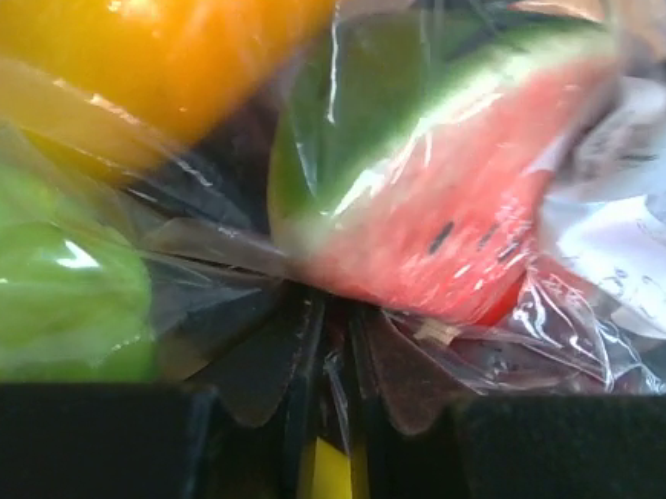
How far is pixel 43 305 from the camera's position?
0.099 m

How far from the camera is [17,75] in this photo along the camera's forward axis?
0.098m

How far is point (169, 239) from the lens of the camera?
4.57 inches

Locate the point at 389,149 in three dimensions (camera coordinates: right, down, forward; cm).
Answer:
(0.9, -1.6, 9.5)

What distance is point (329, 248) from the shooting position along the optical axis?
10.0 cm

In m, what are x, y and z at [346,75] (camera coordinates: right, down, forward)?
(0.002, -0.030, 0.103)

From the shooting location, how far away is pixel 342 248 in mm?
100

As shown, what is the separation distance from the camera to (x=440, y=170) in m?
0.103

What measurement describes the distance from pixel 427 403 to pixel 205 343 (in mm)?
56

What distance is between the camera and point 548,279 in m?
0.144

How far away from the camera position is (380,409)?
7.2 cm

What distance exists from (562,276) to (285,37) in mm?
86

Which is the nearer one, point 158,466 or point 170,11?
point 158,466

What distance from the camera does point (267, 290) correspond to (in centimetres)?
12.2

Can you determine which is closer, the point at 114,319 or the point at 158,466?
the point at 158,466

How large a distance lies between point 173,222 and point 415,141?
1.94 inches

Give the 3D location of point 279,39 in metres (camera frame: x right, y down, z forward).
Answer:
(-0.010, -0.039, 0.110)

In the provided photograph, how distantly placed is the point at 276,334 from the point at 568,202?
7.2 centimetres

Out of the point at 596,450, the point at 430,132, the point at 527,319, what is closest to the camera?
the point at 596,450

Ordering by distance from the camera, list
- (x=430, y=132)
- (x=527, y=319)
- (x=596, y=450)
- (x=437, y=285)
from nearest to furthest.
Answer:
(x=596, y=450)
(x=430, y=132)
(x=437, y=285)
(x=527, y=319)

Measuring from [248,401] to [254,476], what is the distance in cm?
1.9

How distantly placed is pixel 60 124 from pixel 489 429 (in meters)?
0.093

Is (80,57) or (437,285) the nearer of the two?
(80,57)
